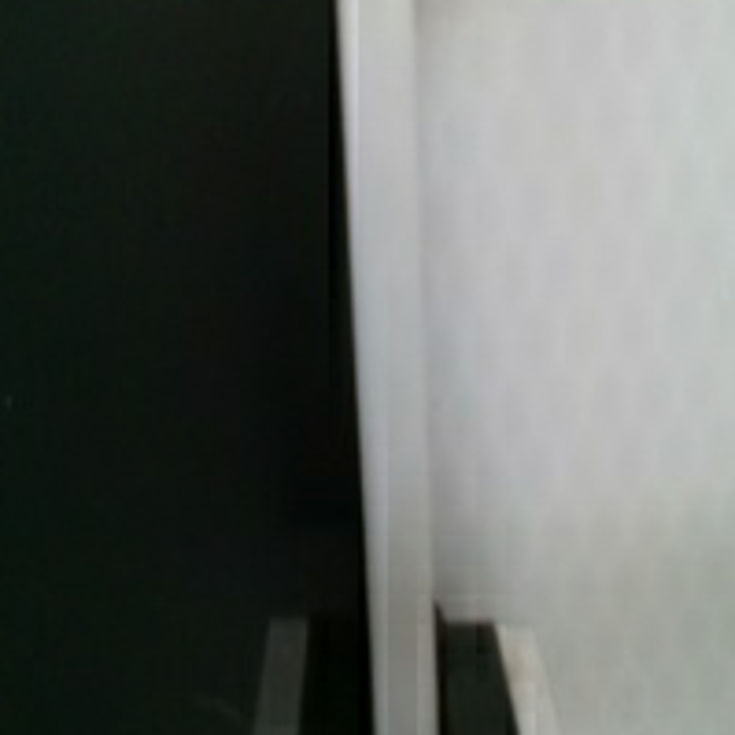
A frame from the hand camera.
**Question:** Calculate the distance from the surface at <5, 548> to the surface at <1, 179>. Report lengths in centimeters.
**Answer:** ~3.2 cm

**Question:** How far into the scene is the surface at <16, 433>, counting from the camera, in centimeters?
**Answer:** Close to 8.8 cm.

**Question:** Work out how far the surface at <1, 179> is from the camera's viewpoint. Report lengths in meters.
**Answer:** 0.082 m or so.

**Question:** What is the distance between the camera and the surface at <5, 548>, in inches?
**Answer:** 3.6 in or so.

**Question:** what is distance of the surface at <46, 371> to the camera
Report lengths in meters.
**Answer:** Somewhere near 0.086 m.

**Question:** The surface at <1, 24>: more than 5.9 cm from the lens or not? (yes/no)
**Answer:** yes

